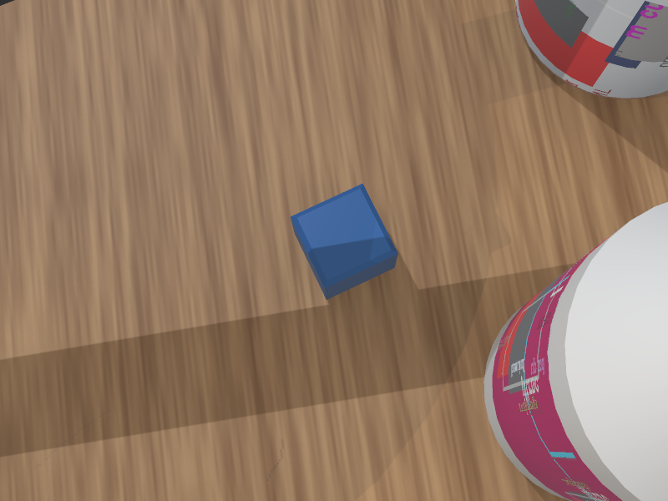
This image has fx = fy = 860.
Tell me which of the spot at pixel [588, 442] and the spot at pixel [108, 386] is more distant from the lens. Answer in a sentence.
Of the spot at pixel [588, 442] and the spot at pixel [108, 386], the one farther from the camera is the spot at pixel [108, 386].
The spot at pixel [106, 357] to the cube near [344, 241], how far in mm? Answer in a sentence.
A string stretched from the spot at pixel [106, 357] to the cube near [344, 241] would measure 80 mm.
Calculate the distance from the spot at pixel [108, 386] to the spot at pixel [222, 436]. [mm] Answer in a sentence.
The distance from the spot at pixel [108, 386] to the spot at pixel [222, 436] is 37 mm.
